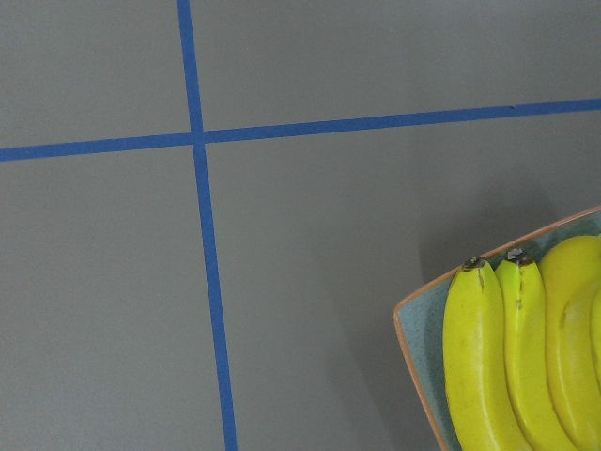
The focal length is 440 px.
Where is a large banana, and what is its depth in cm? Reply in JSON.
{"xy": [483, 417], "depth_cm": 29.5}
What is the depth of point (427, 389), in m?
0.32
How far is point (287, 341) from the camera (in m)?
0.37
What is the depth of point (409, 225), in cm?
37.2
